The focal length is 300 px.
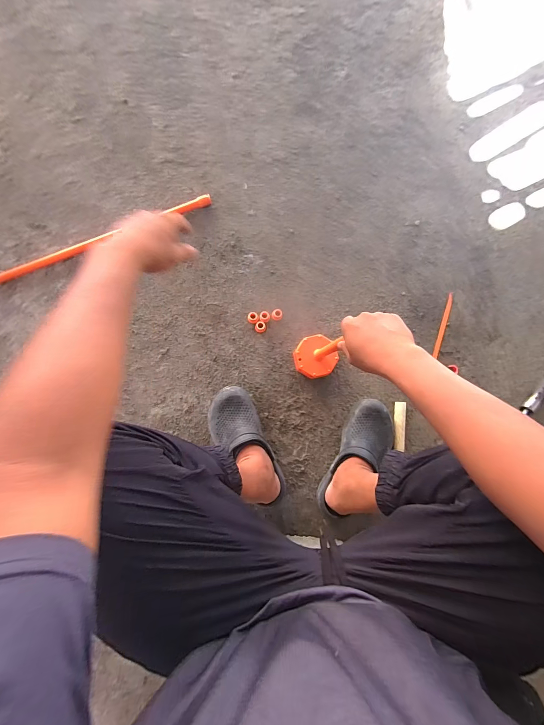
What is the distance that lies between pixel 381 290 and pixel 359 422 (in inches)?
13.65

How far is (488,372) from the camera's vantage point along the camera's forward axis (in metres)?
0.76

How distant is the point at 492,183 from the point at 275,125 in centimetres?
60.2

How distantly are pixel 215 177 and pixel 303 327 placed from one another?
1.512 ft

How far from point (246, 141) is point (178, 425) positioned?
2.523 ft

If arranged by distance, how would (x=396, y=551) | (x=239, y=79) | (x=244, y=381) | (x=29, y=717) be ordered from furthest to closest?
(x=239, y=79) → (x=244, y=381) → (x=396, y=551) → (x=29, y=717)

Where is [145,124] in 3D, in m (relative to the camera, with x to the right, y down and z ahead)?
(-0.340, -0.641, 0.814)

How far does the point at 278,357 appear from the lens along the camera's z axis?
2.525ft

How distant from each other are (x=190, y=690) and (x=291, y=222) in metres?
0.85

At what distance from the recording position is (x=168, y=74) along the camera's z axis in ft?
2.72

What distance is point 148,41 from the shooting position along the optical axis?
83.9cm

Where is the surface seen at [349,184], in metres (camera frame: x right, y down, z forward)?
(0.207, -0.476, 0.806)

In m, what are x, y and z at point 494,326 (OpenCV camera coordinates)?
(0.572, -0.093, 0.776)

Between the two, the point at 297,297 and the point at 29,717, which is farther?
the point at 297,297

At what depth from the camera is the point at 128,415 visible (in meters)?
0.75

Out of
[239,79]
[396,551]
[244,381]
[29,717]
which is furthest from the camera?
[239,79]

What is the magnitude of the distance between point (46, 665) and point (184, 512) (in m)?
0.19

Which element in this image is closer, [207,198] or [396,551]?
[396,551]

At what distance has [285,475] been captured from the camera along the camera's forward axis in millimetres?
747

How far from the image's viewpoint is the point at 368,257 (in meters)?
0.79

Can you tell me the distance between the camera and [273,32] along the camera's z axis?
33.20 inches

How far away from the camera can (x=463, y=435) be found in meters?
0.29

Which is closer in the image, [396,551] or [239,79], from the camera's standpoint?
[396,551]
